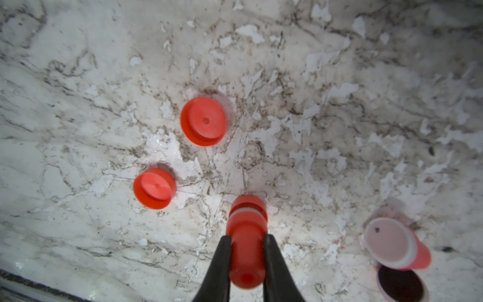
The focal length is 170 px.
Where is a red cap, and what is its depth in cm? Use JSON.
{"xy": [203, 114], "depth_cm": 9.9}
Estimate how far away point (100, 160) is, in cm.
11.6
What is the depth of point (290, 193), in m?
0.115
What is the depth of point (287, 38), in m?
0.086
